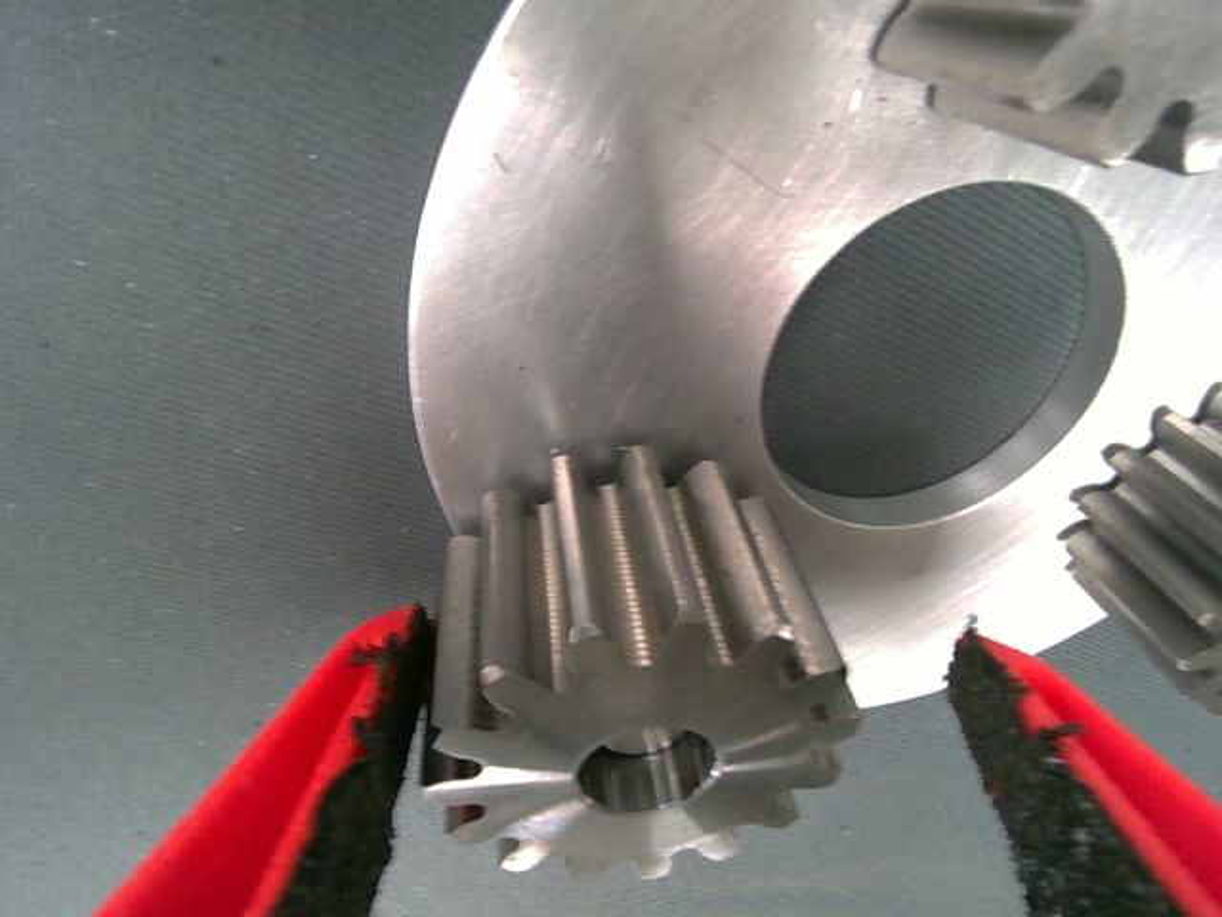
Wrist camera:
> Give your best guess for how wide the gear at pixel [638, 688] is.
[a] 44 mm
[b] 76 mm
a
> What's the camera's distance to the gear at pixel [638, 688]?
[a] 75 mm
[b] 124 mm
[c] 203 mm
a
